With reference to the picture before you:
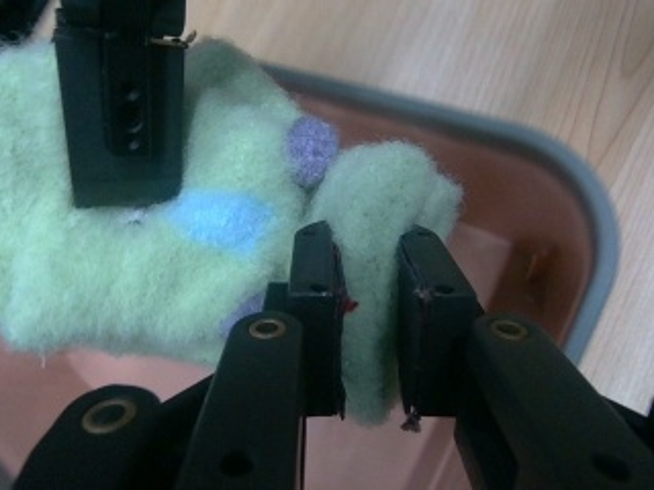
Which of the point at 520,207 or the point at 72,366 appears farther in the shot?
the point at 72,366

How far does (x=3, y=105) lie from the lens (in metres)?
0.094

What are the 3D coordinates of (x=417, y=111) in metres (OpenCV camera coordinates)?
(0.029, -0.042, 0.140)

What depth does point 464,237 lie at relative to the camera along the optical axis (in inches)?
8.18

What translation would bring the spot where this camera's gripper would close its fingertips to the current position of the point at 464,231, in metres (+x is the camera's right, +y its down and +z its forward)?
(0.056, -0.014, 0.095)

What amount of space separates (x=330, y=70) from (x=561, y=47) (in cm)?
12.4

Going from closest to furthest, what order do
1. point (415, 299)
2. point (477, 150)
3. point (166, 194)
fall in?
point (415, 299), point (166, 194), point (477, 150)

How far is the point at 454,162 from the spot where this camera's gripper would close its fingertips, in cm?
6.9

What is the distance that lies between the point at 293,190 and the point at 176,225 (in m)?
0.029

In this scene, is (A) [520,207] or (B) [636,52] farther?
(B) [636,52]

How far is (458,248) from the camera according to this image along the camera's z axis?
0.208m

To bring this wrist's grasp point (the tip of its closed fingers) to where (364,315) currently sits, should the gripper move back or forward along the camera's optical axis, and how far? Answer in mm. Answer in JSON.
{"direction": "back", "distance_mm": 22}

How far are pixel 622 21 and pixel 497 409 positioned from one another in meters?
0.232

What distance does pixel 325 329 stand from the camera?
7.5 cm

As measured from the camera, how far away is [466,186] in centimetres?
17.1

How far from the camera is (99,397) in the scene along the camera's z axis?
0.191 feet

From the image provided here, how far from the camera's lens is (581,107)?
8.23 inches

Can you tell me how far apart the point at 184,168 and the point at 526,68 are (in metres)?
0.192

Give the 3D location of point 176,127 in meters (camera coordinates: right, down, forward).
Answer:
(-0.029, -0.023, 0.085)

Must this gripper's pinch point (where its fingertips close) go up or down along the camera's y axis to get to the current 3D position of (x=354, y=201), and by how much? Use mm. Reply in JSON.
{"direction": "up", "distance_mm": 17}

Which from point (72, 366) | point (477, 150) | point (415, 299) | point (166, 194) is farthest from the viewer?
point (72, 366)

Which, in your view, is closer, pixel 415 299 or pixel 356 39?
pixel 415 299

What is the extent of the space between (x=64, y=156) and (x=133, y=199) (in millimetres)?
21

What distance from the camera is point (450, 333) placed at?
7.5 cm

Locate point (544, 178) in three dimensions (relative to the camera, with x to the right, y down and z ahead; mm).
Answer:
(65, -20, 132)

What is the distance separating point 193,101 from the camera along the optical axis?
0.313ft

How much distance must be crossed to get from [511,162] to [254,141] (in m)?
0.084
